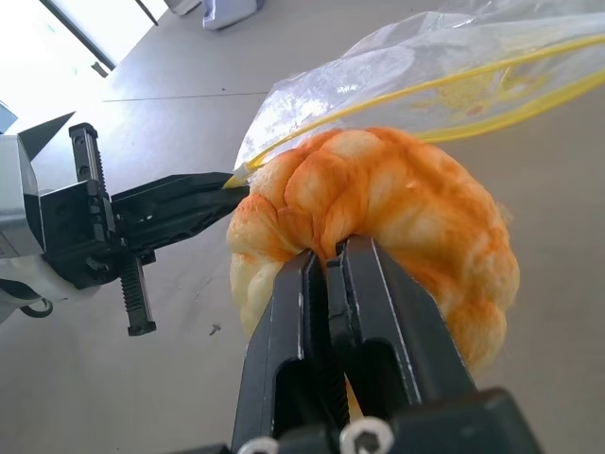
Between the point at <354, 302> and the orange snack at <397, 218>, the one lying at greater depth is the orange snack at <397, 218>.
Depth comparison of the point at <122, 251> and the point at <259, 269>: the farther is the point at <122, 251>.
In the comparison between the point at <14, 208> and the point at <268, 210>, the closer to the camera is the point at <268, 210>.
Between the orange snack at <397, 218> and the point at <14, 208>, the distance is 5.5 inches.
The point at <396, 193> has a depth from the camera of 3.9 inches.
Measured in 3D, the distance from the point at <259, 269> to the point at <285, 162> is 1.2 inches.
